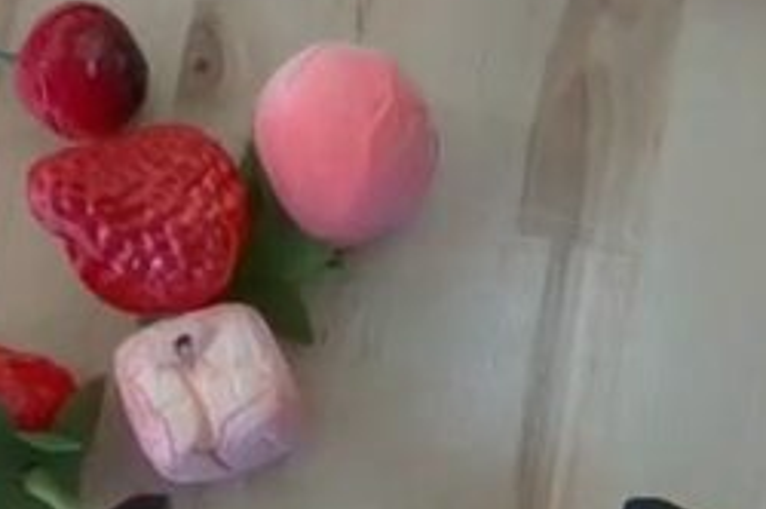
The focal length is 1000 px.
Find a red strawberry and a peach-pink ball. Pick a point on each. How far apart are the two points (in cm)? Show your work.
Red strawberry: pixel (139, 191), depth ≈ 15.0 cm
Peach-pink ball: pixel (344, 136), depth ≈ 15.4 cm
Gap across the image ≈ 3.3 cm
Depth gap = 15.4 - 15.0 = 0.4 cm
Distance = √(gap across the image² + depth gap²) = √(3.3² + 0.4²) = 3.3 cm
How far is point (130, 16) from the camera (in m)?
0.182
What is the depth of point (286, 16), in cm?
18.1
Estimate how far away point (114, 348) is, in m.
0.178
